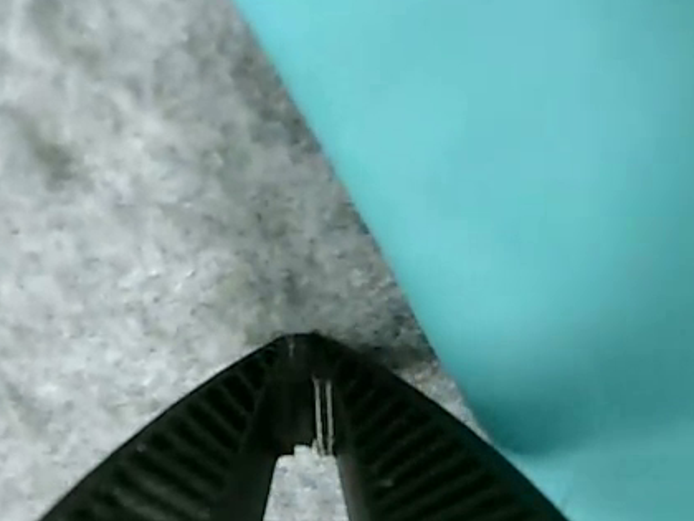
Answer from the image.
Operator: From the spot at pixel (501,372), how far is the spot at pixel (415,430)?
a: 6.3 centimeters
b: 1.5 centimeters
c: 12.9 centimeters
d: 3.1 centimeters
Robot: d: 3.1 centimeters
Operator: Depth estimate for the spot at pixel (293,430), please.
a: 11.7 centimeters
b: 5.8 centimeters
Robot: a: 11.7 centimeters
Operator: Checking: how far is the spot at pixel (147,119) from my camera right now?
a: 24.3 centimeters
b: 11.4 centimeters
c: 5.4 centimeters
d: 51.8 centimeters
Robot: b: 11.4 centimeters
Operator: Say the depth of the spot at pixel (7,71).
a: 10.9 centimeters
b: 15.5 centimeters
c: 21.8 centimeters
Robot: a: 10.9 centimeters
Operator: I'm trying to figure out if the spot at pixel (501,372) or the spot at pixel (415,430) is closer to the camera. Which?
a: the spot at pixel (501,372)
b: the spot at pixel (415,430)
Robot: b: the spot at pixel (415,430)
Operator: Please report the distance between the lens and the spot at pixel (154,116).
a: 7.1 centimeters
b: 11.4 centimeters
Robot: b: 11.4 centimeters
